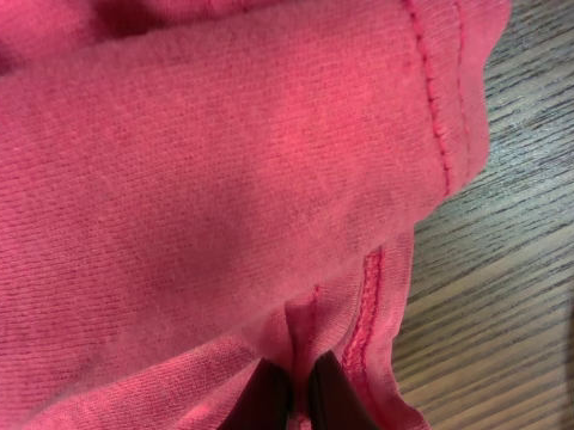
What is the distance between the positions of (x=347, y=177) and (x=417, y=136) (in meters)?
0.015

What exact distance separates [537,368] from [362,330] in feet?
0.205

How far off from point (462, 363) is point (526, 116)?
70 millimetres

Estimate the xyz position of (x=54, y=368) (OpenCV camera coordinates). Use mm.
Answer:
(-43, 29, 74)

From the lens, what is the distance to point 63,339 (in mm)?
73

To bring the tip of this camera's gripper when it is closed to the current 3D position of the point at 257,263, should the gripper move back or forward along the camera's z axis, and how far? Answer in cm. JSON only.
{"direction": "back", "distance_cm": 1.9}

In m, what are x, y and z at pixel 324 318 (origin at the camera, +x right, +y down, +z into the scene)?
(0.009, 0.024, 0.089)

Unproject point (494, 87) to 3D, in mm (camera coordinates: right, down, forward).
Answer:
(41, -25, 74)

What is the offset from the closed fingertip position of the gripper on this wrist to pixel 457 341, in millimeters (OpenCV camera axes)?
(42, 0, 9)

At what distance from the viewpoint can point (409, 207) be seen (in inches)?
3.08

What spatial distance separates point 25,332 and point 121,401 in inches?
1.28

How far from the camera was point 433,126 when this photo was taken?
2.79 inches

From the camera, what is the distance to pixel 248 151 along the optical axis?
2.72 inches

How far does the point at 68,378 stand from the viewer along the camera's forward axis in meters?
0.075

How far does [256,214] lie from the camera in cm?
7.3

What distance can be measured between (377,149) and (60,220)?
0.188 feet

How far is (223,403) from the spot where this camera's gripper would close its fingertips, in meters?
0.025

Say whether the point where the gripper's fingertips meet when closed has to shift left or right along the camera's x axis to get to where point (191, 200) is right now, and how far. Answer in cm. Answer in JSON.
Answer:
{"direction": "left", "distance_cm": 2.1}

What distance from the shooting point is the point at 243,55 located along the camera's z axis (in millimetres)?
63

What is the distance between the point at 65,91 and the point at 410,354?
0.099 m

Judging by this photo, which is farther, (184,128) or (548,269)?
(548,269)

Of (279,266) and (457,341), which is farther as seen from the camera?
(457,341)

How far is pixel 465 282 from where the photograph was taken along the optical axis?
95mm

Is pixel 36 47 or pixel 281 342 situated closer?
pixel 36 47

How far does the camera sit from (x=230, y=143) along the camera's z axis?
68mm
